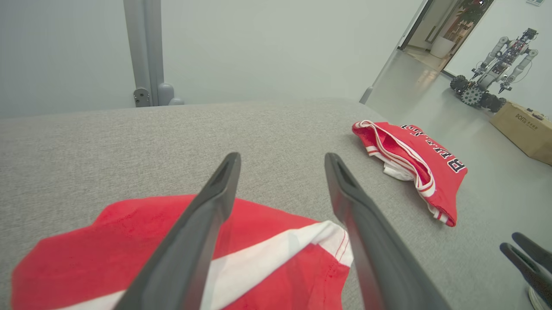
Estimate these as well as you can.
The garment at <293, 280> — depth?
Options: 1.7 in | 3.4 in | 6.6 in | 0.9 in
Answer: 6.6 in
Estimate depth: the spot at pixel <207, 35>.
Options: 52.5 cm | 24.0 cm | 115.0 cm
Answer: 52.5 cm
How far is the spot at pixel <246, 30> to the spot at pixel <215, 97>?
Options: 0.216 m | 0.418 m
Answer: 0.216 m
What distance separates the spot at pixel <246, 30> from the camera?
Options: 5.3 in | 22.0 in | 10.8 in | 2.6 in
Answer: 22.0 in
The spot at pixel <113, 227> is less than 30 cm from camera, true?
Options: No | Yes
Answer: Yes
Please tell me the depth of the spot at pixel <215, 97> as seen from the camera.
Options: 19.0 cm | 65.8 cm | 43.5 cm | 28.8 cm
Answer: 65.8 cm
